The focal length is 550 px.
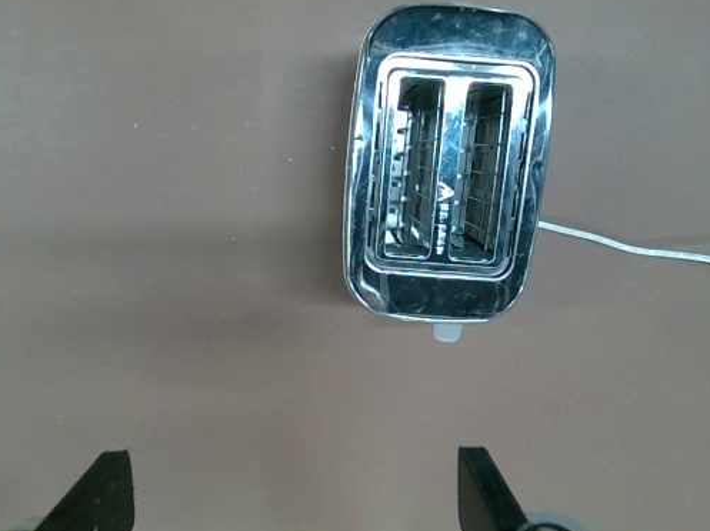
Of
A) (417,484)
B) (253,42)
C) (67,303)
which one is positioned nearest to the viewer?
(253,42)

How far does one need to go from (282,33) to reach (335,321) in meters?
0.323

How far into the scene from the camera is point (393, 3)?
57.8 cm

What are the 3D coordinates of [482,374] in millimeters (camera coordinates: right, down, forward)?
(150, 129, 661)

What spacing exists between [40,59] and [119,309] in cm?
28.7

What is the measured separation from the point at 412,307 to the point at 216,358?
0.970ft

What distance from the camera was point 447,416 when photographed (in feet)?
2.200

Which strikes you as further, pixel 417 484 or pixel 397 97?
pixel 417 484

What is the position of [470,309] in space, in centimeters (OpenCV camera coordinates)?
(9.4, 3.5, 45.6)

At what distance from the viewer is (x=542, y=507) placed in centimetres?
69.8

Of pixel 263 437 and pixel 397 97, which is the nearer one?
pixel 397 97

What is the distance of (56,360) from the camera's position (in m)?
0.643

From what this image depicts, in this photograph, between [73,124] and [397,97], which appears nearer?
[397,97]

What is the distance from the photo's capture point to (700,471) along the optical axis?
2.275 feet

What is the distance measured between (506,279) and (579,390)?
295mm

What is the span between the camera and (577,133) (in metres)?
0.610

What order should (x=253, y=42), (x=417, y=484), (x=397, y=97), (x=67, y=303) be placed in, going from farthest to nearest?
1. (x=417, y=484)
2. (x=67, y=303)
3. (x=253, y=42)
4. (x=397, y=97)

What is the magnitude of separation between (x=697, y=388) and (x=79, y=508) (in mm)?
731

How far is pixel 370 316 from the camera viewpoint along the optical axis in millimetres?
644

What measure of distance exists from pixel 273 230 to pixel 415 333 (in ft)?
0.663

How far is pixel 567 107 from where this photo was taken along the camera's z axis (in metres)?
0.604

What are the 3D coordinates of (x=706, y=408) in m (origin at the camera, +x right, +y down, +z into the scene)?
(0.421, 0.172, 0.677)

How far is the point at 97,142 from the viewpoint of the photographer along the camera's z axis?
59.4 centimetres
